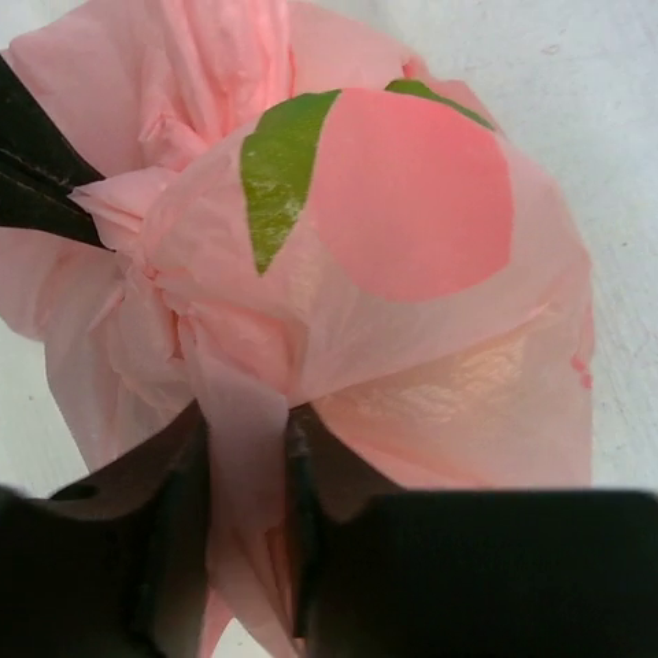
Operator: What is the fingertip distance to the bag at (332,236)?
Options: 4.9 cm | 3.3 cm | 2.1 cm | 7.5 cm
Robot: 4.9 cm
